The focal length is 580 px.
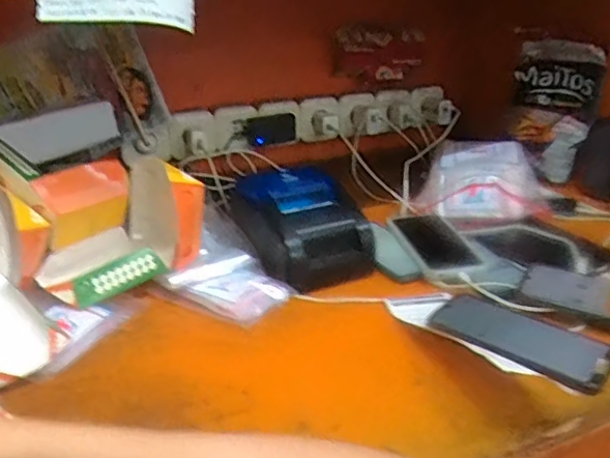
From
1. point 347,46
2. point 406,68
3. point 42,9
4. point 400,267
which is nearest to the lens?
point 42,9

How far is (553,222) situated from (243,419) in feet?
1.797

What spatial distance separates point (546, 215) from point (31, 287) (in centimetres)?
67.1

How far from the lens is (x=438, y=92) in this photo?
1.198m

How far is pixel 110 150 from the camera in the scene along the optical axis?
39.58 inches

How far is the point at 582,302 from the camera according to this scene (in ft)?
2.108

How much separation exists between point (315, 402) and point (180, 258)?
0.862 ft

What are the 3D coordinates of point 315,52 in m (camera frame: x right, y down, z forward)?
(0.021, -0.358, 1.172)

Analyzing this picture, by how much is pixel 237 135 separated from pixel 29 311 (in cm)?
57.4

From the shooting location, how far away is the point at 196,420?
49.8 centimetres

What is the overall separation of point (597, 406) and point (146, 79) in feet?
2.618

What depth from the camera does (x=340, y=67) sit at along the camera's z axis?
1190 millimetres

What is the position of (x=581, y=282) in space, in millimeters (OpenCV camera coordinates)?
(307, 59, 642)

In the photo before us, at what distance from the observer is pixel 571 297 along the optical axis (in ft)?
2.111

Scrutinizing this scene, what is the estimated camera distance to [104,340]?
1.979ft

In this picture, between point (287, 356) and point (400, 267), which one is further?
point (400, 267)

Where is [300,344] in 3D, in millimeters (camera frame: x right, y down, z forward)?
(-4, 116, 584)

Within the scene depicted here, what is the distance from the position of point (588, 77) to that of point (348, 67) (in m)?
0.446

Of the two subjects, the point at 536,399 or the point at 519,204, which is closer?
the point at 536,399

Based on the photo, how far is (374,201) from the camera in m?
0.985

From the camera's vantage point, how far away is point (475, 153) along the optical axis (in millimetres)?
943

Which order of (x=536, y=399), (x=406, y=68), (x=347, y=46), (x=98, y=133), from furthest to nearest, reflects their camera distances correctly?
1. (x=406, y=68)
2. (x=347, y=46)
3. (x=98, y=133)
4. (x=536, y=399)

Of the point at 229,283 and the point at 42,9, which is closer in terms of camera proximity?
the point at 42,9
